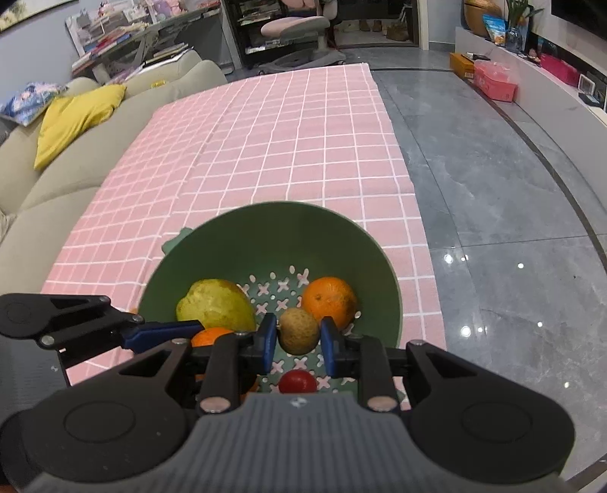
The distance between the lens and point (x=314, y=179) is 373 millimetres.
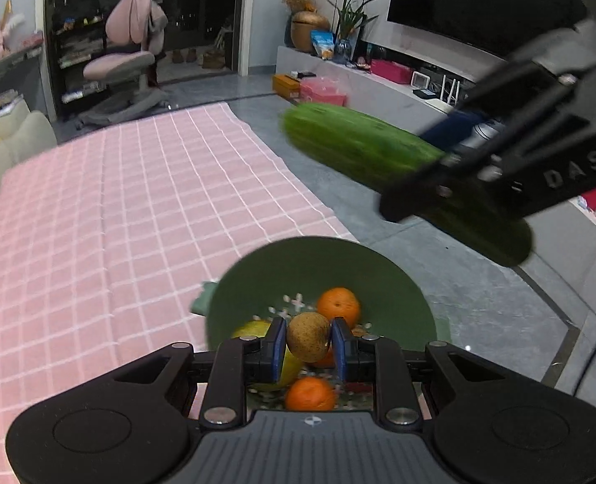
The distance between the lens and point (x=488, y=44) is 1071 millimetres.
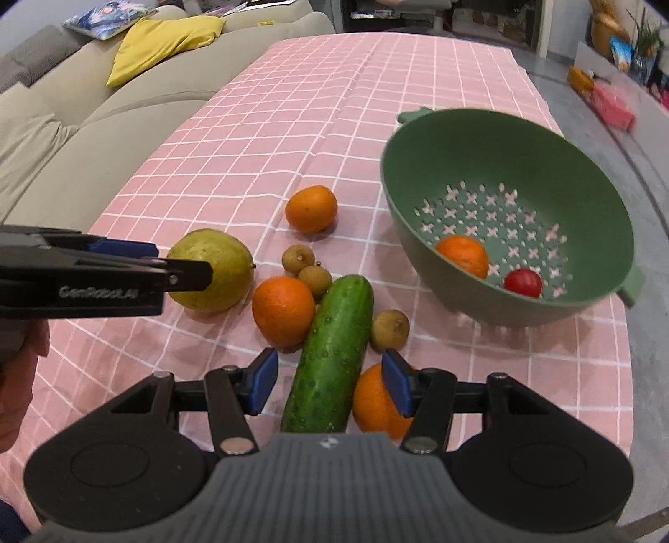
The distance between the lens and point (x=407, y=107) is 383 millimetres.
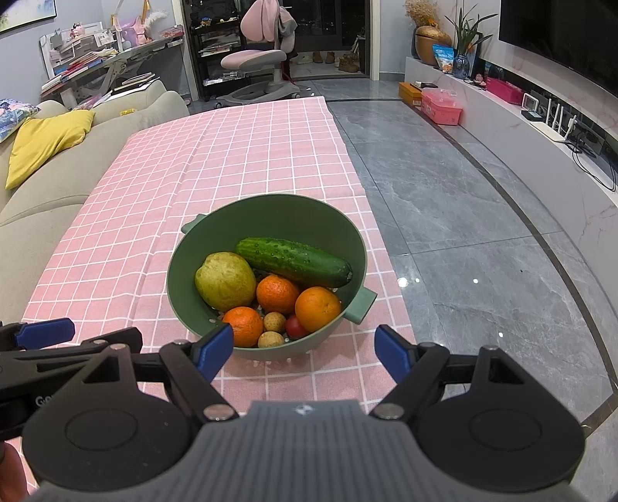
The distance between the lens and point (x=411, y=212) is 1046 millimetres.
